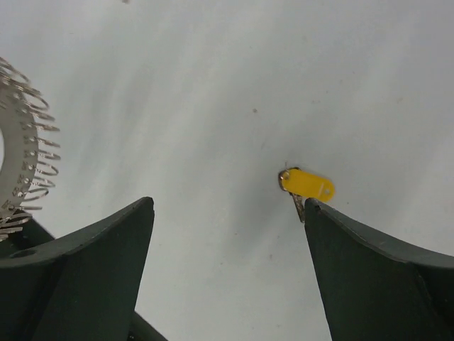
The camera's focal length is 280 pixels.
how much to nudge the hand left or right for the yellow key
Answer in centimetres. Reply in plain English. The off-center distance of the yellow key from the gripper centerline is 6.9 cm right.
Along the approach vector, what's the offset from the TCP to the yellow key in centimetres? Reply in plain English. The forward offset of the yellow key from the gripper's fingertips along the tool axis is 7.9 cm.
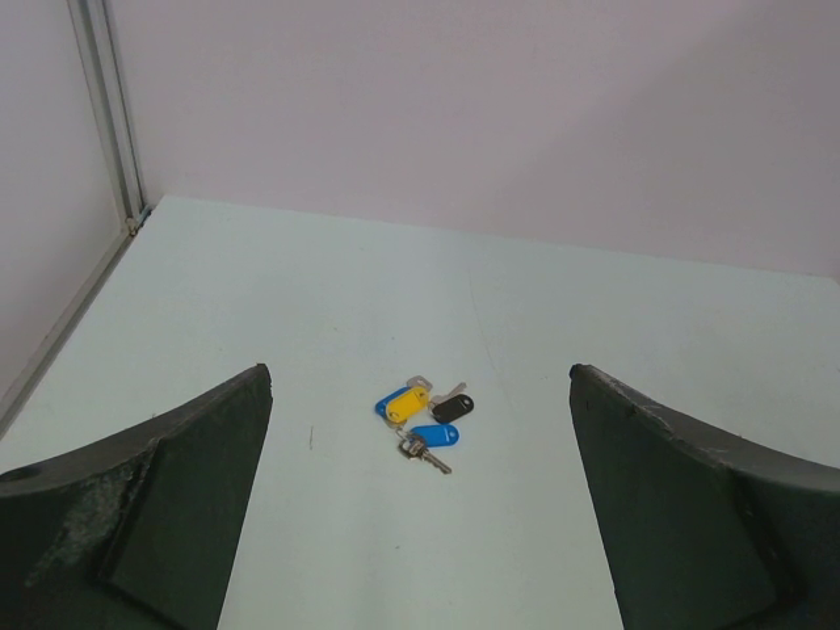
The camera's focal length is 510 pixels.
how much to nudge the hand left or right for the yellow key
Answer in centimetres. Reply in plain English. The off-center distance of the yellow key from the gripper centerline is 0.9 cm left.
Along the approach vector, what's the offset from the TCP to the yellow key in centimetres? Reply in plain English. The forward offset of the yellow key from the gripper's fingertips along the tool axis is 17.7 cm.
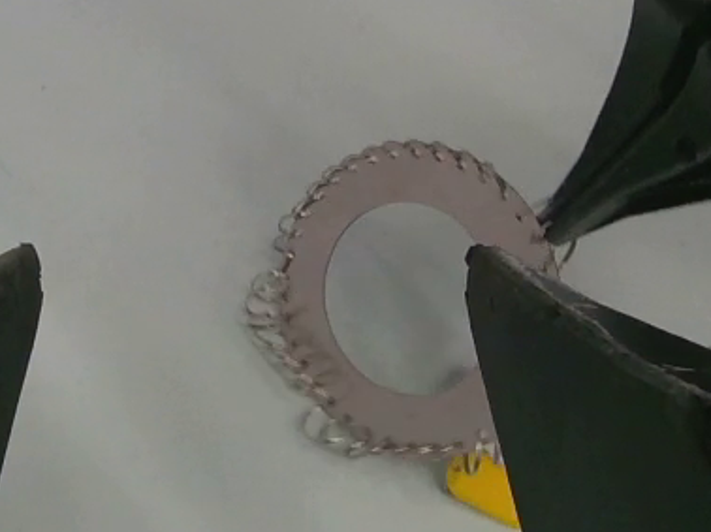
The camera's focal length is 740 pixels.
how much to nudge the hand left or right for the yellow key
Answer in centimetres. Reply in plain English. The off-center distance of the yellow key from the gripper centerline is 10.5 cm right.
Along the approach vector, what's the offset from the TCP to the yellow key in centimetres? Reply in plain English. The forward offset of the yellow key from the gripper's fingertips along the tool axis is 2.0 cm.
